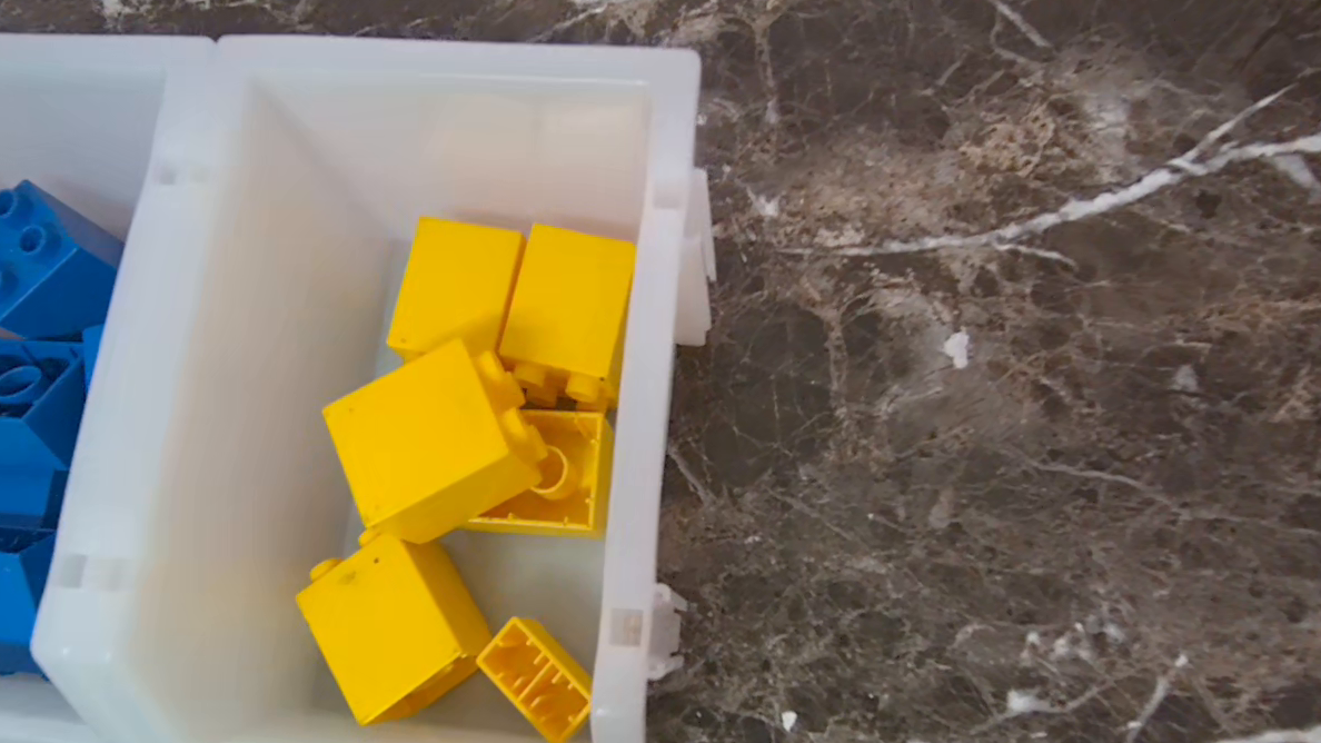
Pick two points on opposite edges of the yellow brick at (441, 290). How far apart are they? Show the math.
Real span ≈ 3.2 cm
Edges: (403, 281), (507, 307)
Apparent span = √((507 − 403)² + (307 − 281)²) = 107 px
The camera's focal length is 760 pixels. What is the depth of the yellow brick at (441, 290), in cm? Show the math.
Distance from the camera = focal length × real span / apparent span = 760 × 3.2 / 107 = 22.7 cm
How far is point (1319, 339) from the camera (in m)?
0.227
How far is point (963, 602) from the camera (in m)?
0.221
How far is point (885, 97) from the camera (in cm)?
25.5
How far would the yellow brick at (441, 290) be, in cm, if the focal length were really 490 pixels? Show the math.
Distance from the camera = focal length × real span / apparent span = 490 × 3.2 / 107 = 14.7 cm
